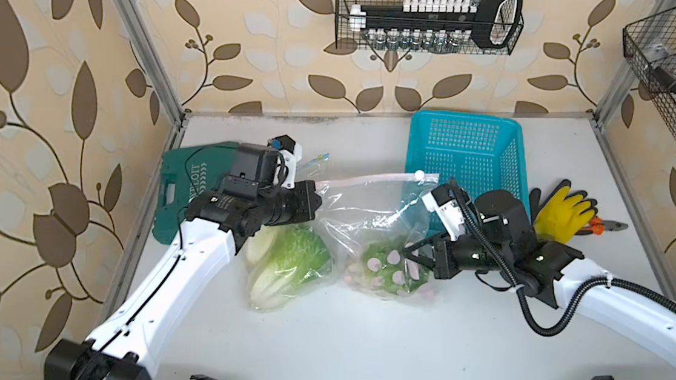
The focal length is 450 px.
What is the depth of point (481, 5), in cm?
83.5
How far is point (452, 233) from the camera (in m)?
0.72
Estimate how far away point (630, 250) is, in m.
0.98
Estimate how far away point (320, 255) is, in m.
0.86
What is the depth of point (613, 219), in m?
1.02
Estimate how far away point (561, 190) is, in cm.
102.3
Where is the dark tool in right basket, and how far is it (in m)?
(661, 76), 0.773 m
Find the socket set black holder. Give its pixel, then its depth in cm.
(491, 17), 84.9 cm
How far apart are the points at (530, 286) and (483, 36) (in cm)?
49.9
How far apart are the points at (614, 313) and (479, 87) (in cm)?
77.1
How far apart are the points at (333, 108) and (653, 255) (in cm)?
85.5
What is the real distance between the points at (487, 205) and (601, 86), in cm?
74.2
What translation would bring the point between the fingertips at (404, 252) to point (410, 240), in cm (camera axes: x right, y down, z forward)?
1.0, -2.3, -1.0
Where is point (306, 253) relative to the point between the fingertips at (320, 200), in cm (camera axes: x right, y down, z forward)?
-3.2, 10.5, 3.9
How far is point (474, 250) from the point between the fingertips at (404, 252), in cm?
13.9
